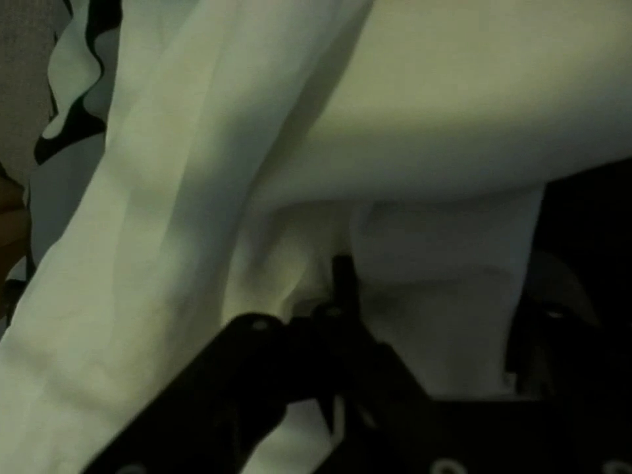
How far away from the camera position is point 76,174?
22.5 cm

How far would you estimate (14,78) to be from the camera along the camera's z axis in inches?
42.40

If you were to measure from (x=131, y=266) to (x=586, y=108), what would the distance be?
0.15 metres

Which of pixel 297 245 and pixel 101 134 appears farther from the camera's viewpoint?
pixel 101 134

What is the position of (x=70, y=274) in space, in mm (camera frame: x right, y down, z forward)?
(-92, 14, 182)

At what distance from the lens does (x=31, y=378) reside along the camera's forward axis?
0.18m

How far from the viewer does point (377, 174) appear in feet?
0.46

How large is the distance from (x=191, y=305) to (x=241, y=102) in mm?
71

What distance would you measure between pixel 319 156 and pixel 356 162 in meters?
0.01

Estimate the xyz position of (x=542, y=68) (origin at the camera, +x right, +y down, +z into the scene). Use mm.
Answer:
(60, -44, 126)

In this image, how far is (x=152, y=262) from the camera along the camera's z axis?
0.17 m

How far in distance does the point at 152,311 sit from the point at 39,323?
5.3cm

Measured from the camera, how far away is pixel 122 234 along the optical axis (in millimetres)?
171

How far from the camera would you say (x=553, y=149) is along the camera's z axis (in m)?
0.13

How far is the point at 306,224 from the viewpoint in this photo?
15.9 cm

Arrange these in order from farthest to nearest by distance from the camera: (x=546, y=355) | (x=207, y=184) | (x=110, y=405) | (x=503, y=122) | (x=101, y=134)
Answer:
(x=101, y=134) > (x=110, y=405) > (x=207, y=184) > (x=503, y=122) > (x=546, y=355)

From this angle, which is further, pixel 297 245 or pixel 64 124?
pixel 64 124

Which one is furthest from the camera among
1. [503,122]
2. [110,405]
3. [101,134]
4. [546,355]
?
[101,134]

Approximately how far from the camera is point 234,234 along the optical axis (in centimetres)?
15.9

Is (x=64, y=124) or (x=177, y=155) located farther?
(x=64, y=124)

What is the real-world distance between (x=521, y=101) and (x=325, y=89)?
5.5 centimetres

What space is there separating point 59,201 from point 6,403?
3.84 inches

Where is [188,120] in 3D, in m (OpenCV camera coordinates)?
(-0.040, -0.037, 0.155)
